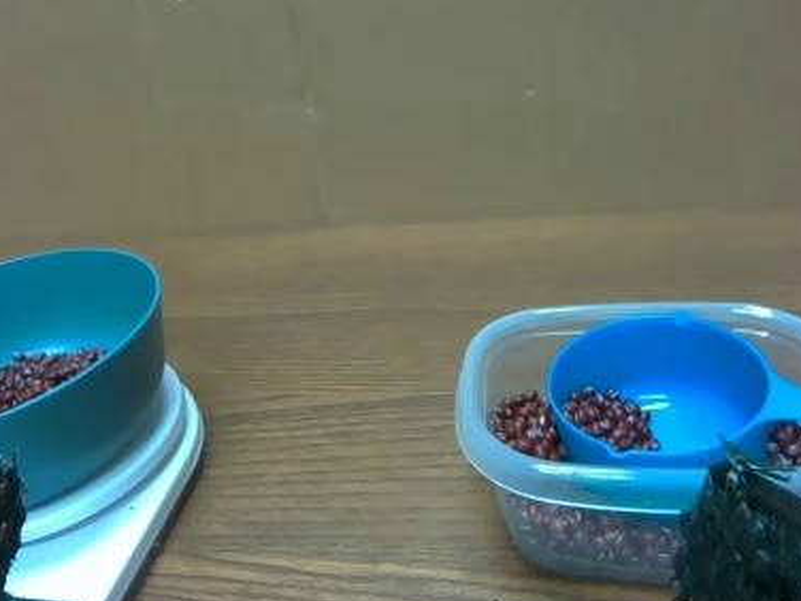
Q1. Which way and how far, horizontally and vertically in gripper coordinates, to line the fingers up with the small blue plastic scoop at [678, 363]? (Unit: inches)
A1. right 5.7, down 4.4

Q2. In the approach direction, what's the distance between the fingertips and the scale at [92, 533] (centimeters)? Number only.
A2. 15.7

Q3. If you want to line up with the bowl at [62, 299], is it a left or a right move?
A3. left

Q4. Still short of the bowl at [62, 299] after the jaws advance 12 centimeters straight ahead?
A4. yes

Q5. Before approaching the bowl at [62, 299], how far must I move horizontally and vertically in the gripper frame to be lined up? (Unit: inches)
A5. left 7.1, down 5.2

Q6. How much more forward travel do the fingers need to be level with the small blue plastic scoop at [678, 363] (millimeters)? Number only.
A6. 196

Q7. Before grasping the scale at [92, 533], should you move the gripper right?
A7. no

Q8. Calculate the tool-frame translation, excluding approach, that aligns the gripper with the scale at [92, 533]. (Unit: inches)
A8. left 4.9, down 7.1

